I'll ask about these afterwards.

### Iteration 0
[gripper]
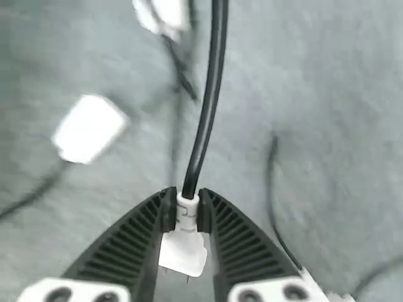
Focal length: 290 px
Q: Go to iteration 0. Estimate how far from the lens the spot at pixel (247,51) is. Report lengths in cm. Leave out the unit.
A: 24.4

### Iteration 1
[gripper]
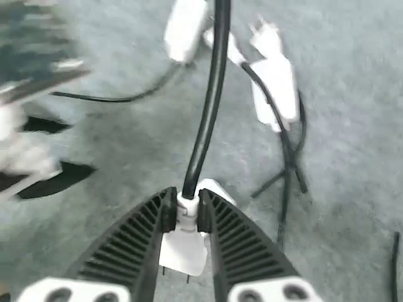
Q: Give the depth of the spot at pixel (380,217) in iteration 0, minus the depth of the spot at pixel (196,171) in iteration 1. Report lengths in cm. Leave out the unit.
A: 15.0
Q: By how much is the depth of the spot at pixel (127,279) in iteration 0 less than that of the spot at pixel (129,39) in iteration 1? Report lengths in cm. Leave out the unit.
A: 19.0
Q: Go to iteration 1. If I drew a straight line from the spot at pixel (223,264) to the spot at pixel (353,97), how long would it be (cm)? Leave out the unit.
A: 21.8
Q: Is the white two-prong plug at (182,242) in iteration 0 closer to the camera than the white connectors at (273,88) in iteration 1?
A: Yes.
